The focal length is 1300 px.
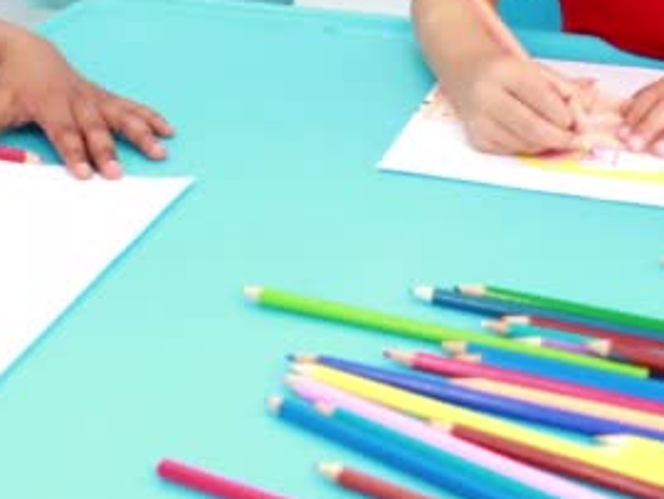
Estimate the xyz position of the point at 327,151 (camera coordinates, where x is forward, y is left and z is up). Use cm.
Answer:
(71, 0, 5)

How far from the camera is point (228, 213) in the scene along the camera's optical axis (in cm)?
64

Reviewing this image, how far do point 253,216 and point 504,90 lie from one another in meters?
0.18

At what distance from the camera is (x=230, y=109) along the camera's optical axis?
767 mm

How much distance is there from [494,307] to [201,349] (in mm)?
123

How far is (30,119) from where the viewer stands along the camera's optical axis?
2.41 feet

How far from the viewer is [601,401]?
1.55 ft

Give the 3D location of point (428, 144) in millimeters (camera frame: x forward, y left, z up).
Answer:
(722, -54, 58)

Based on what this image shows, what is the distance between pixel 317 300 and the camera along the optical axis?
0.54 m

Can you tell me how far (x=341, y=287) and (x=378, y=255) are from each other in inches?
1.5

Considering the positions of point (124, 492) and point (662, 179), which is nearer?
point (124, 492)

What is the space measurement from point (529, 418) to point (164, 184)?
0.90 ft

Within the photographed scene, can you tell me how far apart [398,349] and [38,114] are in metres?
0.31

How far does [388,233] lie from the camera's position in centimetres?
62

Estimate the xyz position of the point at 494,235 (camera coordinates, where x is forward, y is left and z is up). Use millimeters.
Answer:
(616, -78, 6)

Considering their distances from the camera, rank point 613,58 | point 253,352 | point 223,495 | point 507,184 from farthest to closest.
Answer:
point 613,58 > point 507,184 > point 253,352 > point 223,495

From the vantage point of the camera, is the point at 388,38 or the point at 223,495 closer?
the point at 223,495

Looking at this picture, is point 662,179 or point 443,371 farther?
point 662,179

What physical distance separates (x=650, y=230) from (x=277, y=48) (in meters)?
0.33

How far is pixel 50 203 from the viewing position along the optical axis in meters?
0.64

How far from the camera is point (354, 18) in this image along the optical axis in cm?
92

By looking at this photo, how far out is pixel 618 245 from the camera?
611 mm

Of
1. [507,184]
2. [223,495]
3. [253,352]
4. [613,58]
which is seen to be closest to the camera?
[223,495]
